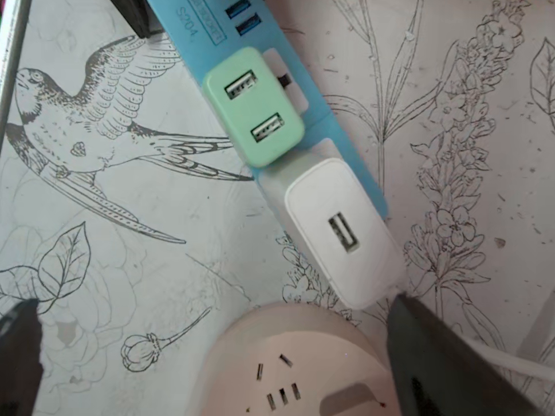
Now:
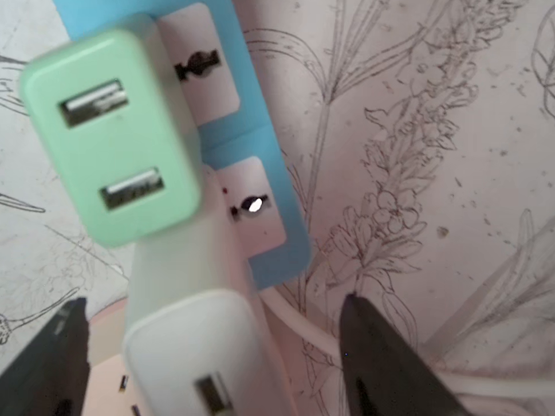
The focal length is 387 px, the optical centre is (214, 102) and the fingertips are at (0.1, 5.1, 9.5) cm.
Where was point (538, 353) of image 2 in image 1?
out of view
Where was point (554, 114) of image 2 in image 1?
out of view
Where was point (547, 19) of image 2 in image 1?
[533, 65]
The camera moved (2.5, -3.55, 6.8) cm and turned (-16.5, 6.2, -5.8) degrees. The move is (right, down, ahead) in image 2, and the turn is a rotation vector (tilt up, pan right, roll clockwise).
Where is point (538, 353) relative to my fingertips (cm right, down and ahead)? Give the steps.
In image 1: out of view, so can't triangulate
Estimated depth ≈ 20.7 cm
Right of the camera ≈ 17.4 cm
Down from the camera ≈ 12.5 cm
Offset = (right, down, depth) - fingertips = (17.4, 12.5, 20.7) - (0.1, 5.1, 9.5) = (17.3, 7.4, 11.2) cm
If I closed now, would that point be between the fingertips? no
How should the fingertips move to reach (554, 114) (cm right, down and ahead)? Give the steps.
In image 1: out of view, so can't triangulate
Estimated depth ≈ 17.4 cm
Right of the camera = (x - centre x) × depth / focal length = (554 - 214) × 17.4 / 387 = 15.3 cm
Down from the camera = (y - centre y) × depth / focal length = (114 - 102) × 17.4 / 387 = 0.5 cm
Offset = (right, down, depth) - fingertips = (15.3, 0.5, 17.4) - (0.1, 5.1, 9.5) = (15.2, -4.6, 7.9) cm
If I closed now, would that point be between the fingertips? no
